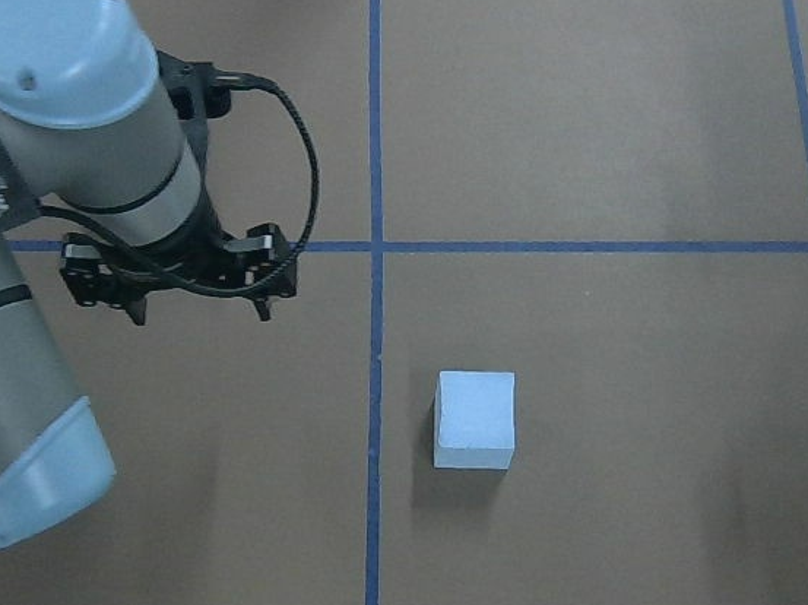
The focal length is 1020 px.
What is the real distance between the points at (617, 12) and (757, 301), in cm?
32.0
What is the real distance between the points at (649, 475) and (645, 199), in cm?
25.8
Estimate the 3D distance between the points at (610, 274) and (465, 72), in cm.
24.7
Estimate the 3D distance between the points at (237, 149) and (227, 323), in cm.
17.3
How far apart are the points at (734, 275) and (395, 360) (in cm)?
30.7
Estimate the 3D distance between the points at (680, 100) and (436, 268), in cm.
29.2
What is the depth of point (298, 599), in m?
0.790
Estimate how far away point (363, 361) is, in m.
0.859
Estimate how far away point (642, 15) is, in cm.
98.9
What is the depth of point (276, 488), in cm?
82.4
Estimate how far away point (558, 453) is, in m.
0.834
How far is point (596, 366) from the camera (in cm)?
86.4
